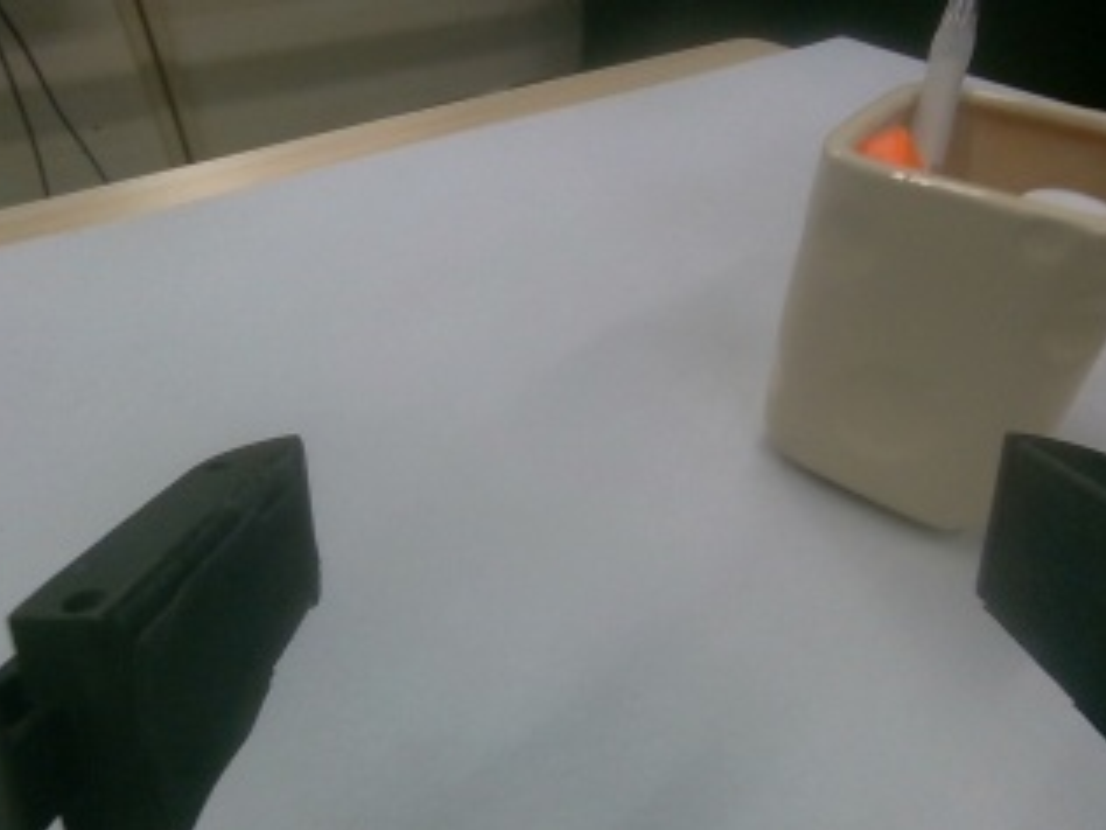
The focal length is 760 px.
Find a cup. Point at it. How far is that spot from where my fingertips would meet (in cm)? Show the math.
Where the fingertips would meet: pixel (639, 471), depth ≈ 11.4 cm
Cup: pixel (967, 295), depth ≈ 18.5 cm
Ahead = object depth − fingertip depth = 18.5 − 11.4 = 7.1 cm
Right of the fingertips ≈ 8.6 cm
Down from the fingertips ≈ -3.8 cm
Total distance = √(ahead² + right² + down²) = √(7.1² + 8.6² + (-3.8)²) = 11.8 cm
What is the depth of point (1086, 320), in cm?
17.7
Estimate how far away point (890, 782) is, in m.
0.18
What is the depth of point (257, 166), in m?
0.48
